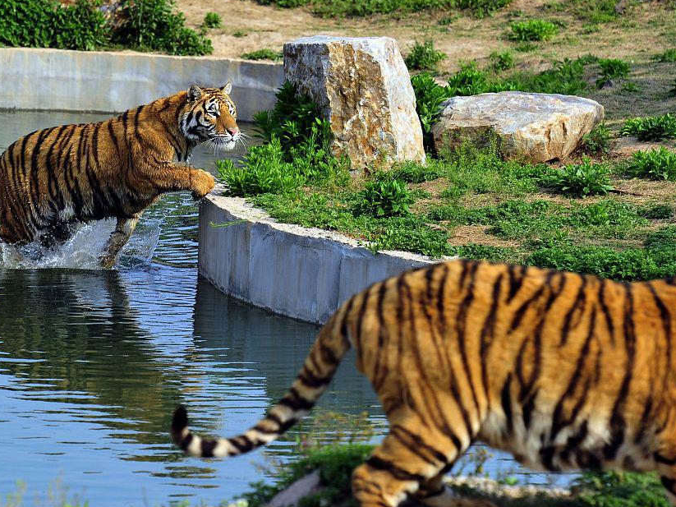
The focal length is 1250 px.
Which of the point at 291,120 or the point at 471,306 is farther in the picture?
the point at 291,120

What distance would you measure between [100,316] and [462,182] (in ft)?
13.6

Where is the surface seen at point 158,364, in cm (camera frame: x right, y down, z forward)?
(-138, 85, 956)

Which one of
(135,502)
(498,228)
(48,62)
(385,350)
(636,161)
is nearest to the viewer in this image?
(385,350)

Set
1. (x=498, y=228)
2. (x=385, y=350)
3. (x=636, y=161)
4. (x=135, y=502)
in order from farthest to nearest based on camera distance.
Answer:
(x=636, y=161) > (x=498, y=228) > (x=135, y=502) > (x=385, y=350)

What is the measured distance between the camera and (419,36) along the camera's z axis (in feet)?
76.0

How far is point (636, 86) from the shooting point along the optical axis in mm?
17482

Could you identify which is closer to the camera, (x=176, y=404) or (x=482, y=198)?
(x=176, y=404)

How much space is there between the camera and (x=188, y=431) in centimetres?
506

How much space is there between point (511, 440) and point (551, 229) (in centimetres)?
628

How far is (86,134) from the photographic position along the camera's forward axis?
485 inches

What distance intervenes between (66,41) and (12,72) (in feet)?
4.72

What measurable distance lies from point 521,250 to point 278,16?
50.2ft

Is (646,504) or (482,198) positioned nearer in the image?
(646,504)

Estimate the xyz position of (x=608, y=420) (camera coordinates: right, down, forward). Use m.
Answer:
(1.13, 0.70, 5.26)

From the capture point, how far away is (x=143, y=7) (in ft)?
76.4

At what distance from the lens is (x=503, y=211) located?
1182 centimetres

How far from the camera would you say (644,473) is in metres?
5.90

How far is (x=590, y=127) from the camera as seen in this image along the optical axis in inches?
570

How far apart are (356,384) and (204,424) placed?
4.84 ft

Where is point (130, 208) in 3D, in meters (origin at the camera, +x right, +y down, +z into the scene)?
(-2.06, -0.45, 12.34)

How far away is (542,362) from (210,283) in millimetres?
7336

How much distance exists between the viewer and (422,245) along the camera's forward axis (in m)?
10.4
